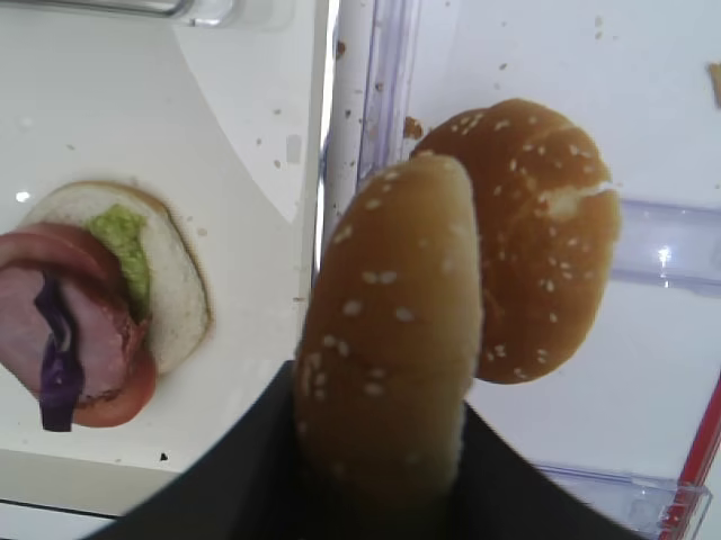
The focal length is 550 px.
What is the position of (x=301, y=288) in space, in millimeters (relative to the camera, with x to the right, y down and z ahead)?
(-27, 16, 242)

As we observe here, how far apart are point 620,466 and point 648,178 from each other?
5.50 inches

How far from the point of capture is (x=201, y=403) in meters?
0.27

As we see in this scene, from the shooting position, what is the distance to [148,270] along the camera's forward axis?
228 millimetres

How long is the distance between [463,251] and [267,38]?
16.0cm

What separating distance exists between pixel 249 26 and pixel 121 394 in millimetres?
157

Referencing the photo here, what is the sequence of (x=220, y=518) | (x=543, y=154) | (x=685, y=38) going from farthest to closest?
1. (x=685, y=38)
2. (x=543, y=154)
3. (x=220, y=518)

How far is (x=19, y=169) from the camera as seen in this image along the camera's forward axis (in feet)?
0.76

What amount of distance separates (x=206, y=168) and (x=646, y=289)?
0.19 metres

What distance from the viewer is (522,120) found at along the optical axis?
0.506 feet

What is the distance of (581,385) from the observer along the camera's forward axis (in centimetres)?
25.0

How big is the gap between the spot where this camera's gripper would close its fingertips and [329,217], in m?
0.12

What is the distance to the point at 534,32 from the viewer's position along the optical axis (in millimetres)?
200

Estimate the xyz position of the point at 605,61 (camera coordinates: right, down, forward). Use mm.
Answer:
(88, -70, 202)

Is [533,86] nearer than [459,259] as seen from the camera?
No

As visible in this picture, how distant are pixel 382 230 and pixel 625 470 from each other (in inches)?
9.78

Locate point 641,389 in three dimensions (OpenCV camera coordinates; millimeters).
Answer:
(125, 61, 249)

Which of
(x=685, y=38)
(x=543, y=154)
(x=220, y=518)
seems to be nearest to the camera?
(x=220, y=518)

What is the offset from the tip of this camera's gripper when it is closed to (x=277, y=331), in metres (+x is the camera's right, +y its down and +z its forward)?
(-0.039, 0.003, 0.131)

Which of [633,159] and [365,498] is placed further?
[633,159]

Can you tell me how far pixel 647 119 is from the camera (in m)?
0.21

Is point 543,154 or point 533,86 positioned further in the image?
point 533,86

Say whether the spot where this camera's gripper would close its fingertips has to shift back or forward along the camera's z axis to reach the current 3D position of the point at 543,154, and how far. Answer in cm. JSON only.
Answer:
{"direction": "forward", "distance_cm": 2.9}

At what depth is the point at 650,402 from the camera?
251mm

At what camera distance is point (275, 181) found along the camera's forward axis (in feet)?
0.74

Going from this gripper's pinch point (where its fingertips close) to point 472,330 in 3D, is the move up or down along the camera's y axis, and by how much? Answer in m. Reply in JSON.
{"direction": "up", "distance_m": 0.022}

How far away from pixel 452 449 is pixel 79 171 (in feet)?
0.68
